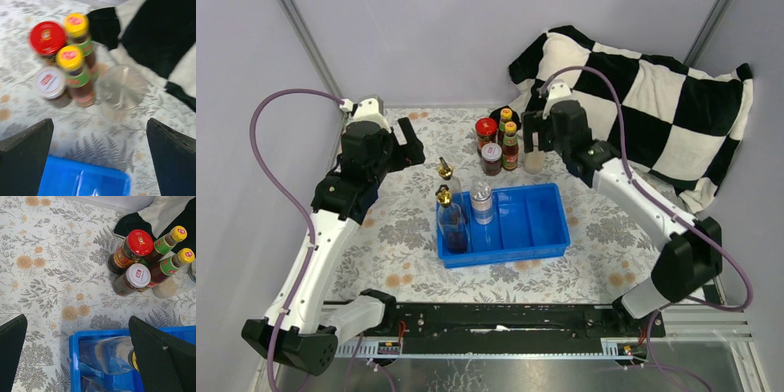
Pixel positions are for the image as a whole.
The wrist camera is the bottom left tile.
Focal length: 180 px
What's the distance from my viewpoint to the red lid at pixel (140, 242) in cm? ~41.6 cm.
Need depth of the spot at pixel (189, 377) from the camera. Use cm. ~7.1 cm.
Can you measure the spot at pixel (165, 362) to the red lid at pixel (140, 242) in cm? ~36.5 cm.
